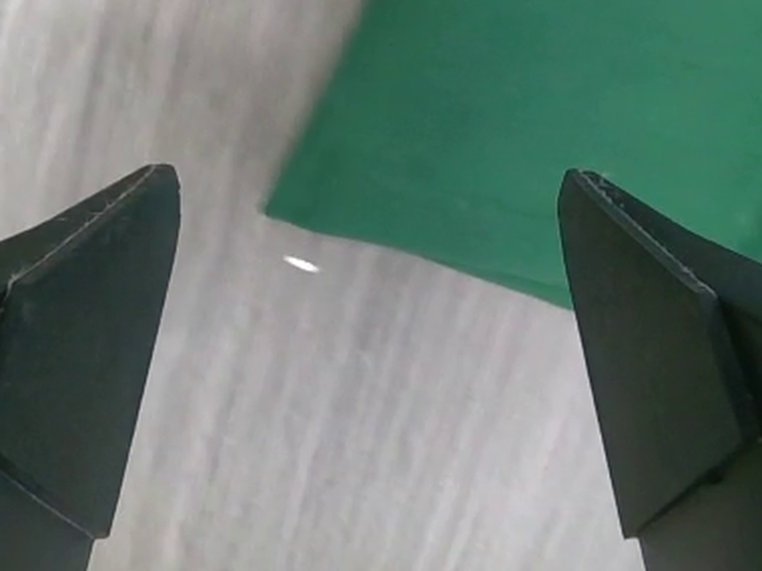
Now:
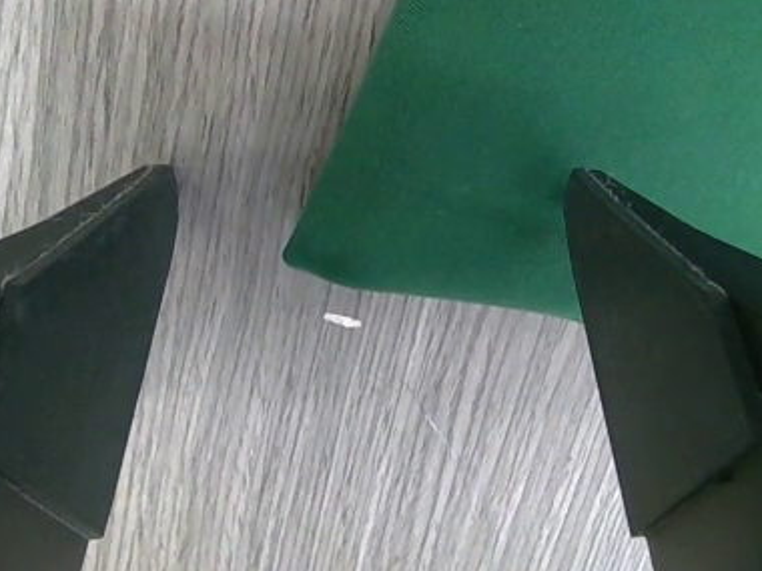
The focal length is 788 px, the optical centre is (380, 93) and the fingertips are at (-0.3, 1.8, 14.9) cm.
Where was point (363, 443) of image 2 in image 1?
[309, 373]
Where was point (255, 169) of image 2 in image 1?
[244, 133]
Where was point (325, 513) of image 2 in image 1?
[274, 435]
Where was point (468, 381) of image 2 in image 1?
[395, 323]
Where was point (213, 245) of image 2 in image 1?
[207, 194]
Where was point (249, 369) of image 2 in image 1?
[225, 301]
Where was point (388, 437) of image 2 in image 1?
[329, 369]
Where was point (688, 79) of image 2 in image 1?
[558, 89]
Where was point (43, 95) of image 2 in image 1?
[96, 65]
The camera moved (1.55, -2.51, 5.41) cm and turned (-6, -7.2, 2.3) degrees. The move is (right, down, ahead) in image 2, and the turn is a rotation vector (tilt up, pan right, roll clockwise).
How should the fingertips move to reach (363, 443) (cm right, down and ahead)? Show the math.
Same point in image 1: (309, 373)
Lens distortion: small
Corrected for the turn = (309, 373) rotated by (6, 7.2, -2.3) degrees = (418, 283)
Parallax in y = 283 - 443 = -160 px
Pixels from centre = 283 - 93 = 190 px
Depth = (focal length × move down - pixels from centre × move ahead) / parallax = (788 × (-2.51) - 190 × 5.41) / (-160) = (-1977.88 - 1027.9) / (-160) = -3005.78 / (-160) = 18.8 cm
Right of the camera = (x - centre x) × depth / focal length = (363 - 380) × 18.8 / 788 = -0.4 cm
Down from the camera = (y - centre y) × depth / focal length = (443 - 93) × 18.8 / 788 = 8.4 cm
From the fingertips = (right, down, depth) - fingertips = (-0.4, 8.4, 18.8) - (-0.3, 1.8, 14.9) = (-0.1, 6.6, 3.9) cm
Is that point where the fingertips would close? no
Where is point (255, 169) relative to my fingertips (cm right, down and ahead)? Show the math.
Same point in image 1: (244, 133)
Lens distortion: small
Corrected for the turn = (244, 133) rotated by (6, 7.2, -2.3) degrees = (344, 54)
Parallax in y = 54 - 169 = -115 px
Pixels from centre = 54 - 93 = -39 px
Depth = (focal length × move down - pixels from centre × move ahead) / parallax = (788 × (-2.51) - (-39) × 5.41) / (-115) = (-1977.88 - (-210.99)) / (-115) = -1766.89 / (-115) = 15.4 cm
Right of the camera = (x - centre x) × depth / focal length = (255 - 380) × 15.4 / 788 = -2.4 cm
Down from the camera = (y - centre y) × depth / focal length = (169 - 93) × 15.4 / 788 = 1.5 cm
From the fingertips = (right, down, depth) - fingertips = (-2.4, 1.5, 15.4) - (-0.3, 1.8, 14.9) = (-2.1, -0.3, 0.5) cm
Is that point where the fingertips would close? maybe
